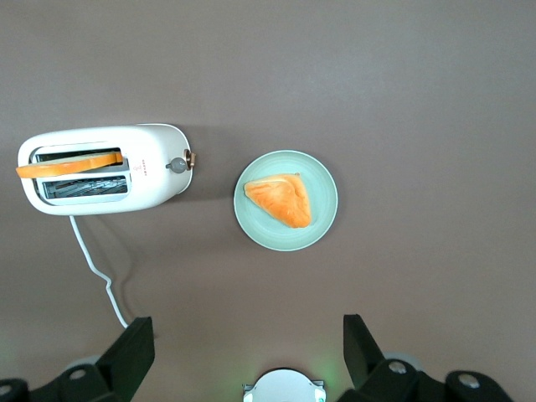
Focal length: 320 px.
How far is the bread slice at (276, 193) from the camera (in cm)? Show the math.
Actual size: about 8.8 cm
Endpoints: (272, 176), (283, 222)
Size in pixels = sqrt((283 - 272)^2 + (222 - 176)^2) = 47 px
Distance = focal length * actual size / size in pixels = 320 * 8.8 / 47 = 59.9 cm
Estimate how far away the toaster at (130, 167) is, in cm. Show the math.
Actual size: about 24.1 cm
Endpoints: (34, 175), (193, 163)
Size in pixels = sqrt((193 - 34)^2 + (175 - 163)^2) = 159 px
Distance = focal length * actual size / size in pixels = 320 * 24.1 / 159 = 48.5 cm
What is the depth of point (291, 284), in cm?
67.9
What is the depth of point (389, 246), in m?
0.657
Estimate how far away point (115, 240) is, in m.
0.666
